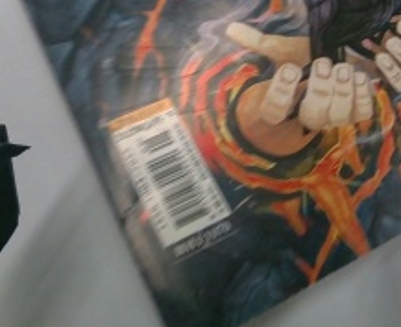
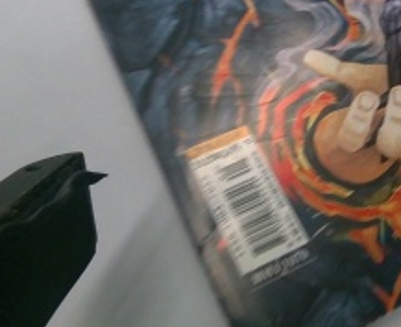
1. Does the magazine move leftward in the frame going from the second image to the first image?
yes
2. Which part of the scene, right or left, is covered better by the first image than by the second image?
right
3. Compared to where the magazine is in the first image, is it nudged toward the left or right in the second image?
right
